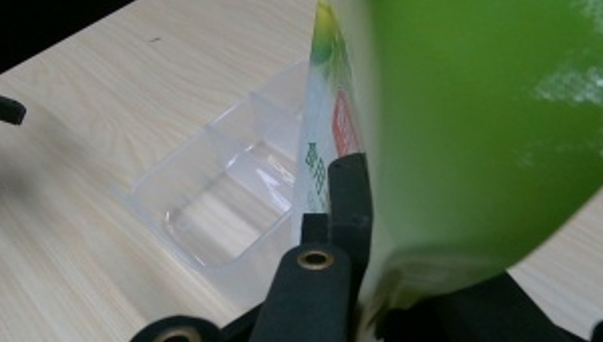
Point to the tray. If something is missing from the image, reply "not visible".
(x=226, y=194)
